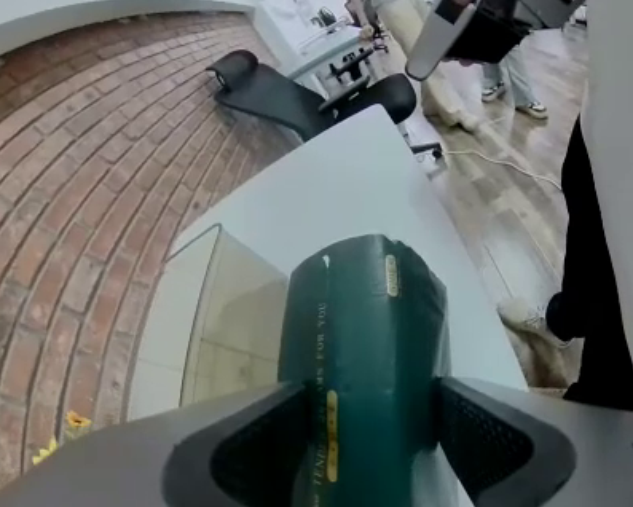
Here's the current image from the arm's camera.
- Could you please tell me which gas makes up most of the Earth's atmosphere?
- Nitrogen
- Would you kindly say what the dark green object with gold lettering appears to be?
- It appears to be a packet, possibly of tissues.
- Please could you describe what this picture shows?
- A gripper holds a dark green packet over a white table, with a brick wall on the left, a black office chair beyond, and people standing on a wood-look floor on the right.
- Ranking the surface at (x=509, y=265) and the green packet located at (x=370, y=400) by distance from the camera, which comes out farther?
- the surface at (x=509, y=265)
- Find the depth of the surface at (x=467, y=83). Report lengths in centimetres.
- 152.4 cm
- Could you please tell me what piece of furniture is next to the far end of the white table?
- A black office chair is next to the far end of the white table.
